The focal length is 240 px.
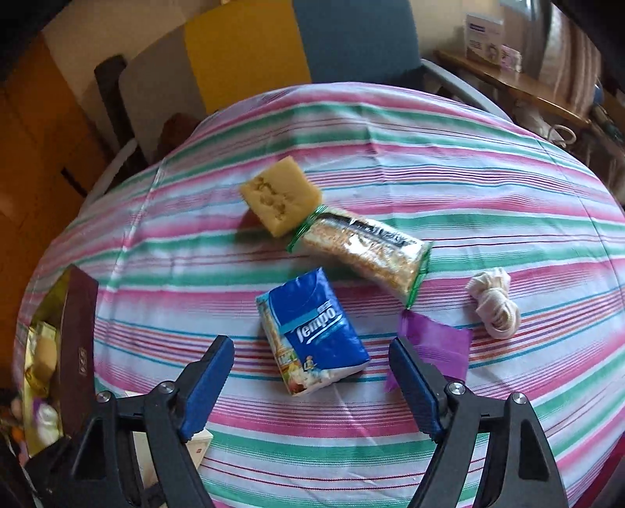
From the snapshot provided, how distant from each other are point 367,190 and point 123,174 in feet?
3.275

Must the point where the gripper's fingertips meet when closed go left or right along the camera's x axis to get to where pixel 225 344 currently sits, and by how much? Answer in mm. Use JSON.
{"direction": "left", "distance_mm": 39}

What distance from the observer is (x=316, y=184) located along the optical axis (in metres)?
0.241

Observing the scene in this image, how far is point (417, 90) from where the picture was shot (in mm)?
556

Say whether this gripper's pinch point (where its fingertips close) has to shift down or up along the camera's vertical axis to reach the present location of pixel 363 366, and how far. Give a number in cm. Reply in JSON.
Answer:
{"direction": "down", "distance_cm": 1.9}

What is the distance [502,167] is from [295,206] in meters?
0.268

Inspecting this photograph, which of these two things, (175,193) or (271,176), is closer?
(271,176)

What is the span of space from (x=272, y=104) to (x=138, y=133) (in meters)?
0.864

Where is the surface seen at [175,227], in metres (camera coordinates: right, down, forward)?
(-0.164, -0.056, 0.255)

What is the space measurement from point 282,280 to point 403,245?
98 millimetres

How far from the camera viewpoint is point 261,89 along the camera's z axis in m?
0.600

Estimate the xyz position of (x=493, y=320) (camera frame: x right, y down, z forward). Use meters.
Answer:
(0.122, 0.032, 0.124)

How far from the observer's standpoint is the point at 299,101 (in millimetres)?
256

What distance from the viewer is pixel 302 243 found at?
183mm

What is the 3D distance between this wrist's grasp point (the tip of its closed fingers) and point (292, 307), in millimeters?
32

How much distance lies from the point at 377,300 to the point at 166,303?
19.2 cm

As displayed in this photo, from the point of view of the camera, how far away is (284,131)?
0.871 feet

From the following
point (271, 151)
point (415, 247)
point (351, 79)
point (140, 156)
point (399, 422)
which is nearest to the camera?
point (399, 422)

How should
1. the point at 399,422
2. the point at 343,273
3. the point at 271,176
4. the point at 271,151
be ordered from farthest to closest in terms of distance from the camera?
1. the point at 271,151
2. the point at 271,176
3. the point at 343,273
4. the point at 399,422

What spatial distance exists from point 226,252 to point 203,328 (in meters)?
0.076

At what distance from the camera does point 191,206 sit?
0.267m

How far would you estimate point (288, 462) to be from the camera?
0.123m

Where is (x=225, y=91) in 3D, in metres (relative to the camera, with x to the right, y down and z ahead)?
(-0.285, -0.607, 0.596)

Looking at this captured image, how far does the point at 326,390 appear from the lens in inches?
5.77

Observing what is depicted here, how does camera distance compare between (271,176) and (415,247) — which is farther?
(271,176)

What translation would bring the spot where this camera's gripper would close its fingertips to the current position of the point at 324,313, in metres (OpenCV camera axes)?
(0.008, -0.011, 0.018)

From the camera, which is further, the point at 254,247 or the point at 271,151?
the point at 271,151
